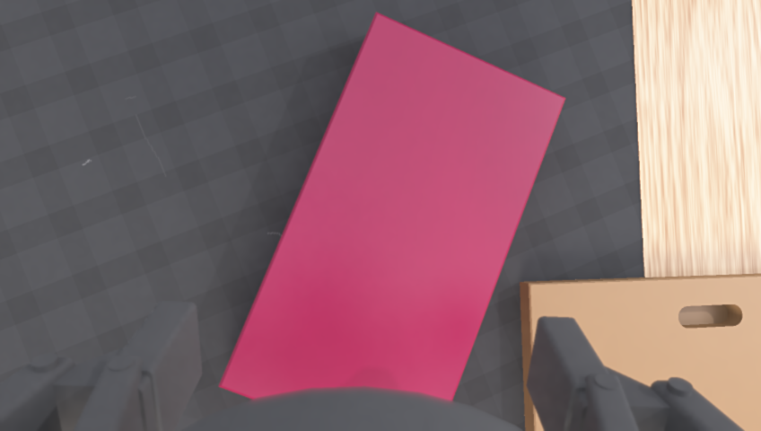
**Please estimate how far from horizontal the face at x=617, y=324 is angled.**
0°

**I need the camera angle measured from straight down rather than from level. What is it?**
8°

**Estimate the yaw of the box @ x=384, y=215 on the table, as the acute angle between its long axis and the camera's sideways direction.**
68°

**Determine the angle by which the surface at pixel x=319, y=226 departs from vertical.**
90°

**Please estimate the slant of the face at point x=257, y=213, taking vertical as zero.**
90°

